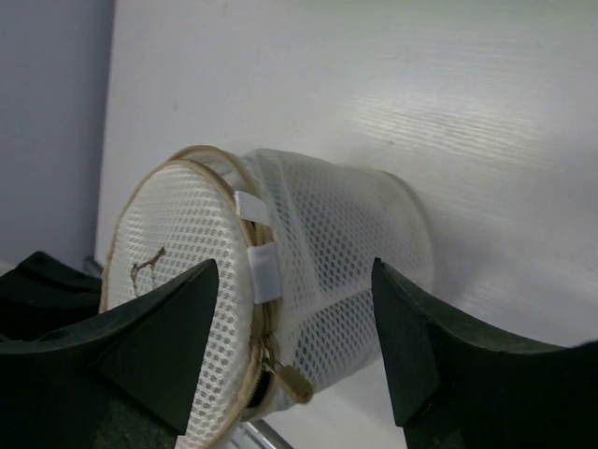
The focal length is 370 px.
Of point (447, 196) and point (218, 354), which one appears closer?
point (218, 354)

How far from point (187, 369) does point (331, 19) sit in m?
0.311

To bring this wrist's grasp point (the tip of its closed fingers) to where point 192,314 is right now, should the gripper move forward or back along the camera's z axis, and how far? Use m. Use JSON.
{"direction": "back", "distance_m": 0.034}

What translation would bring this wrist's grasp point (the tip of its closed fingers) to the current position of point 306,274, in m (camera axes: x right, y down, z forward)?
(0.006, 0.006, 0.027)

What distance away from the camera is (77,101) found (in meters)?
0.627

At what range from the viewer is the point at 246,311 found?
0.157 m

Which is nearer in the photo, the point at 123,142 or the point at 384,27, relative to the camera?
the point at 384,27

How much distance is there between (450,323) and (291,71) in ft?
1.054

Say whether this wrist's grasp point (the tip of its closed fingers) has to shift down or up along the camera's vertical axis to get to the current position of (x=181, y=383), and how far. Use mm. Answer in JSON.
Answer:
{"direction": "down", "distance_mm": 28}

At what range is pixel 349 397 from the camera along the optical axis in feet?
1.077

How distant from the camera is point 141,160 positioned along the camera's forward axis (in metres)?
0.555

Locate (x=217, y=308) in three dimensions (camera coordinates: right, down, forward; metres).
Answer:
(-0.040, 0.038, 0.163)

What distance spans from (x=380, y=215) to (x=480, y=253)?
0.080 m

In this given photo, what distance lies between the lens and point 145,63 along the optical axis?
53.4 centimetres

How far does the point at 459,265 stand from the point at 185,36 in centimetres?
42.9

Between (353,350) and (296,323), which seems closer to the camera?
(296,323)

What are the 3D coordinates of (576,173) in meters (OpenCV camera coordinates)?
(0.159, -0.029, 0.215)

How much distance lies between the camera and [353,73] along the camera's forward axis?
30.9cm

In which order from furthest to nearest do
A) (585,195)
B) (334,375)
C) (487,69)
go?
(487,69) > (585,195) > (334,375)

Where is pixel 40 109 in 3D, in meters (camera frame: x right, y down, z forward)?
(-0.435, -0.184, 0.594)

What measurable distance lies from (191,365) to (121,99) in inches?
23.57

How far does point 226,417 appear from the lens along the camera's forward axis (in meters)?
0.159

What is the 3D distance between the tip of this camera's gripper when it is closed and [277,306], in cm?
2.3

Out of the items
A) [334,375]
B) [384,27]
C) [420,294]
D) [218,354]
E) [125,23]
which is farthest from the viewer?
[125,23]

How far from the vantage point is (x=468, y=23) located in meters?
0.249

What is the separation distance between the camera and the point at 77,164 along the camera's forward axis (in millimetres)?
656

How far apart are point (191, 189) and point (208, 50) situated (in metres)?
0.316
